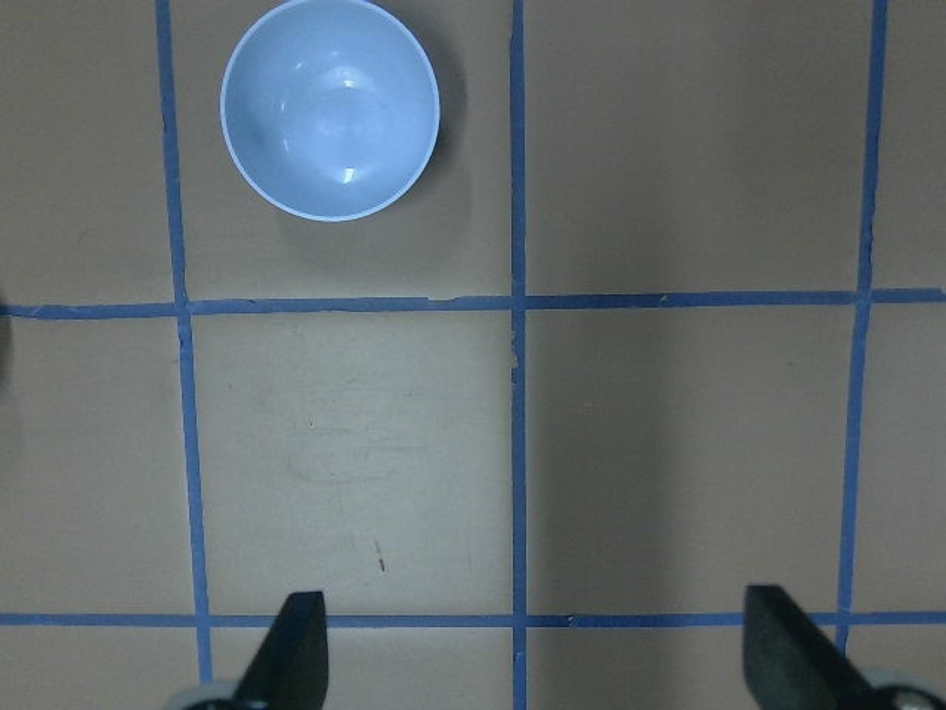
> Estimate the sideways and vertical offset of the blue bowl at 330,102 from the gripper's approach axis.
It's 4.5 in left and 7.6 in up in the gripper's frame.
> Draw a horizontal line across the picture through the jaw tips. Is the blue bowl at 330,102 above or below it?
The blue bowl at 330,102 appears above the jaw tips in the picture.
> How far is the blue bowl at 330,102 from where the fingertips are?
The blue bowl at 330,102 is 15.6 in away.
